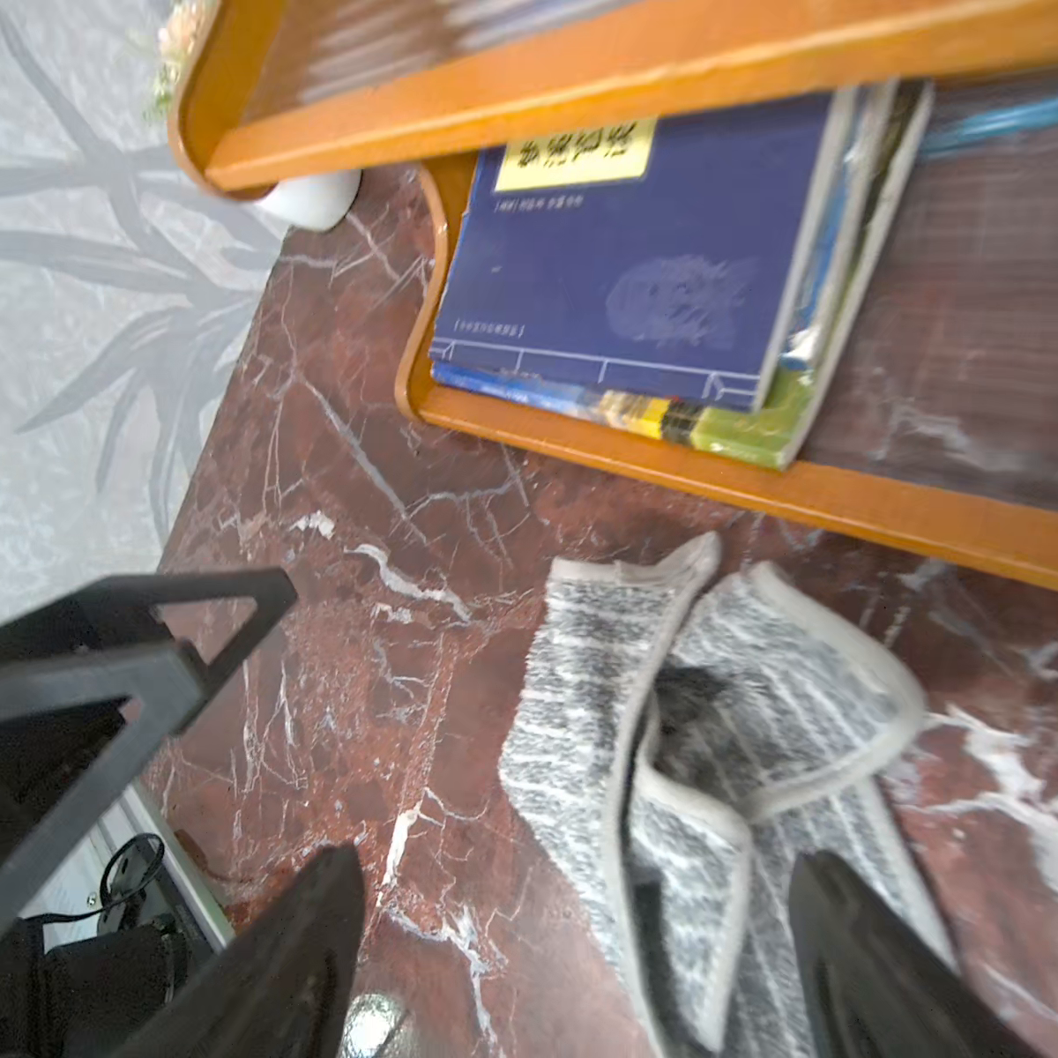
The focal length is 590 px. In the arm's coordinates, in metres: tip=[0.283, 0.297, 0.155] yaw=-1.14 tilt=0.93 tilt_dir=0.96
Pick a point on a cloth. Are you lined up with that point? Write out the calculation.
Cloth: at (697, 733)
Spot straight below the gripper: (796, 802)
Gap right in the picture ≈ -0.033 m
Gap up in the picture ≈ 0.021 m
Picture right, in the arm's axes = (cos(yaw), sin(yaw)) = (cos(-1.14), sin(-1.14)) = (0.418, -0.909)
Picture up, in the arm's axes = (-sin(yaw), cos(yaw)) = (0.909, 0.418)
Move = gap right × picture right + gap up × picture up = -0.033 × (0.418, -0.909) + 0.021 × (0.909, 0.418) = (0.005, 0.039) m
Target = tip + move = (0.283, 0.297) + (0.005, 0.039) = (0.288, 0.336) m
Distance to move = √(0.005² + 0.039²) = 0.039 m
Lined up (within 0.02 m)? 0.039 ≥ 0.02, so no
